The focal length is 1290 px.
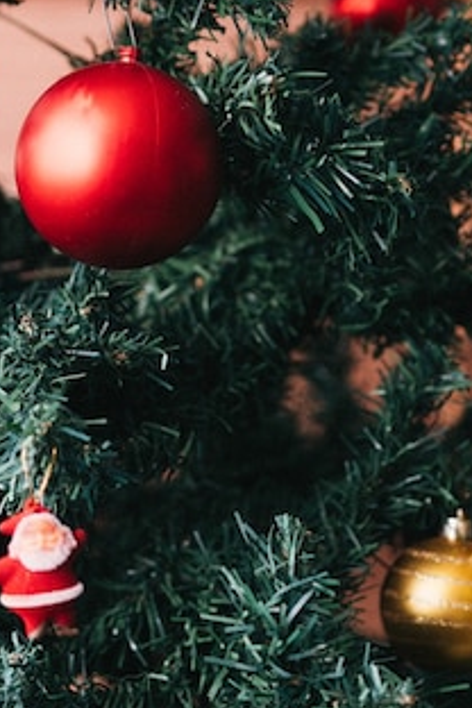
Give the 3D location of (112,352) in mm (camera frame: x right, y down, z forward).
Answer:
(-52, -1, 549)

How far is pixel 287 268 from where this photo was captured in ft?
2.41

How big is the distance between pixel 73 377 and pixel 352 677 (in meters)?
0.17

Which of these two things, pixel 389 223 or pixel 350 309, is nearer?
pixel 389 223

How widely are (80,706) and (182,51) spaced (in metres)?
0.30

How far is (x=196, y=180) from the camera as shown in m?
0.50

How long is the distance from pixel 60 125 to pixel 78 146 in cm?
1

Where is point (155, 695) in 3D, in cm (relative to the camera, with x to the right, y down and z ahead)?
(-4, 15, 59)

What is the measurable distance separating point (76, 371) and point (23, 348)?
3cm

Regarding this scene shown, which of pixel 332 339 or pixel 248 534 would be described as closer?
pixel 248 534

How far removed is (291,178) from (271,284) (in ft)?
0.65

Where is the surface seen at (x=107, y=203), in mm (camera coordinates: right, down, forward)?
(-49, -58, 493)

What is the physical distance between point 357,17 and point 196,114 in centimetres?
28

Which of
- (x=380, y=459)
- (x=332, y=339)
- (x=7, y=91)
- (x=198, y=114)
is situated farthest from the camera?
(x=7, y=91)

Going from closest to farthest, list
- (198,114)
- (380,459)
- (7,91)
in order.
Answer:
(198,114)
(380,459)
(7,91)

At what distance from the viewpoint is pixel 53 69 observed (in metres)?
1.13

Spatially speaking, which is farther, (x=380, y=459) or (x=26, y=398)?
(x=380, y=459)

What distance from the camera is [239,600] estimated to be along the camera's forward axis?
57 cm

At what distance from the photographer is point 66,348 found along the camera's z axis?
54 centimetres

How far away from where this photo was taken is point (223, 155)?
21.5 inches

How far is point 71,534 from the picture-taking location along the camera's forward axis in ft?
1.72

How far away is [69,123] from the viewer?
0.50 metres

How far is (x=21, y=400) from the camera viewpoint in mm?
518
